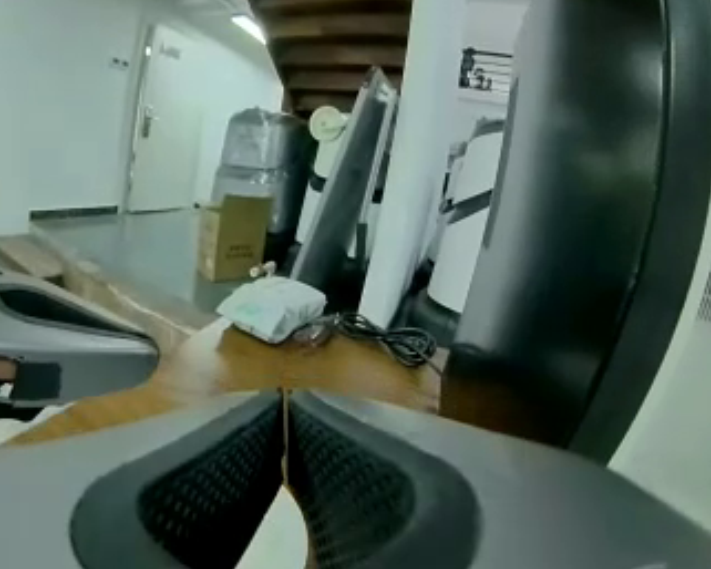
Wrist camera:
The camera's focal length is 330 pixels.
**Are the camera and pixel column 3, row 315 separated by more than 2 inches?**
Yes.

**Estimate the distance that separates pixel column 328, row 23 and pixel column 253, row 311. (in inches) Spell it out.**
One hundred thirty-nine inches.

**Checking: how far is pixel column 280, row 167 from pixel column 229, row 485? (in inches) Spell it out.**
One hundred nine inches.

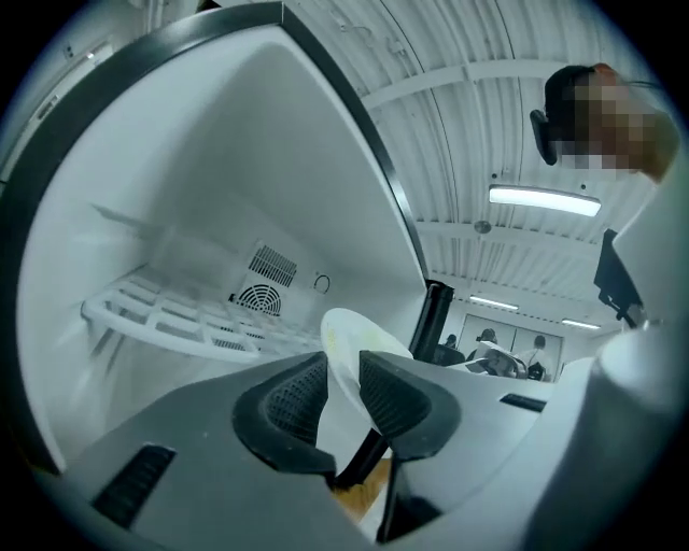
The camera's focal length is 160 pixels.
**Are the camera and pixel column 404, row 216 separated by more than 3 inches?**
Yes.

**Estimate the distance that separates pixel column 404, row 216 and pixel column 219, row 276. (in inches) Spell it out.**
Eleven inches.

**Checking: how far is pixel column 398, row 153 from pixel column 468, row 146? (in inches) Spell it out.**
Forty-three inches.

